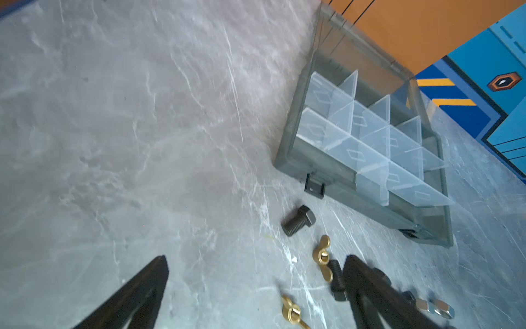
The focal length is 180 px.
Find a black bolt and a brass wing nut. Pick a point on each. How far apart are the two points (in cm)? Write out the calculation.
Black bolt: at (304, 218), depth ≈ 23.2 cm
Brass wing nut: at (320, 254), depth ≈ 23.5 cm
Difference in the image plane ≈ 4.9 cm
Depth difference = 23.5 − 23.2 = 0.3 cm
Total distance = √(difference in the image plane² + depth difference²) = √(4.9² + 0.3²) = 4.9 cm
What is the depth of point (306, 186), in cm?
22.6
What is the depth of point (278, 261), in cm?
22.5
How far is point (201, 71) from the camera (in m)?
0.260
